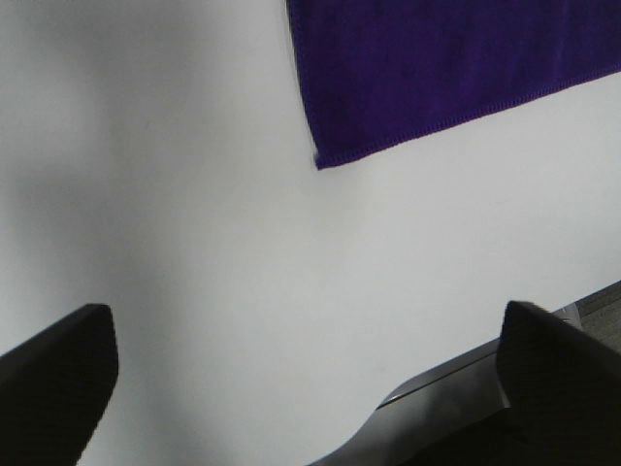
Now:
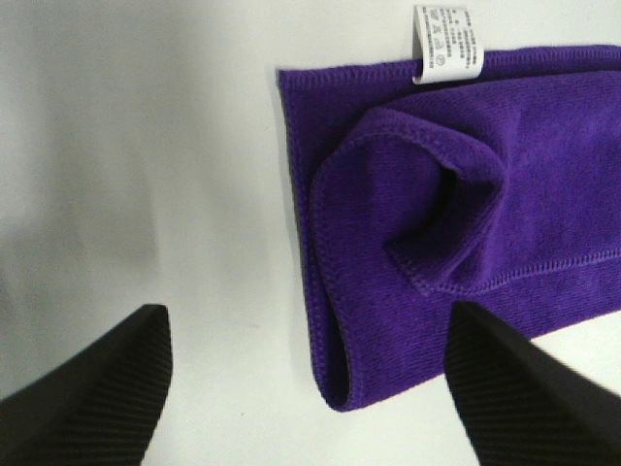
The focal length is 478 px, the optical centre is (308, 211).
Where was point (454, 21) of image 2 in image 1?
out of view
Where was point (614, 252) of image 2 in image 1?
out of view
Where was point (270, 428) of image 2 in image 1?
out of view
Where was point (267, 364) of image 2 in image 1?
out of view
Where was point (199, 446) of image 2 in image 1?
out of view
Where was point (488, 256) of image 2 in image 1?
out of view
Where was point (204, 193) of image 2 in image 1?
out of view
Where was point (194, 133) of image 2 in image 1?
out of view
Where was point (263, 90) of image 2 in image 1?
out of view
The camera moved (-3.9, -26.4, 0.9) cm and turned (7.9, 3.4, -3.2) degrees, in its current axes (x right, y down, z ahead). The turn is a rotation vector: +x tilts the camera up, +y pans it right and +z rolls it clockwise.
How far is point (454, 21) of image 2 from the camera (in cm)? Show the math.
In image 1: out of view, so can't triangulate
Depth by eye ≈ 18.1 cm
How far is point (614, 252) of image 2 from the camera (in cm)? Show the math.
In image 1: out of view, so can't triangulate
Depth by eye ≈ 22.7 cm
